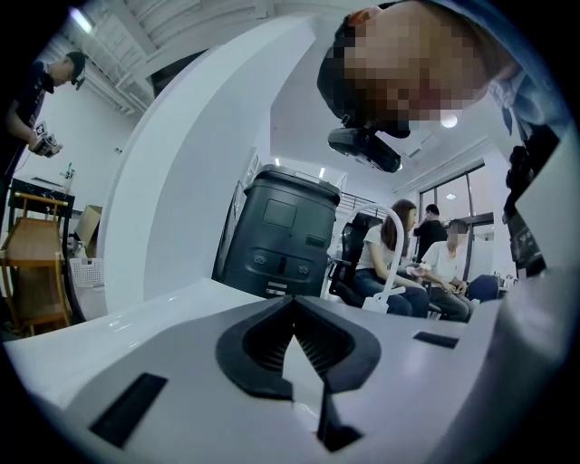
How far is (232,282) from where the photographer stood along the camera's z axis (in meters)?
0.56
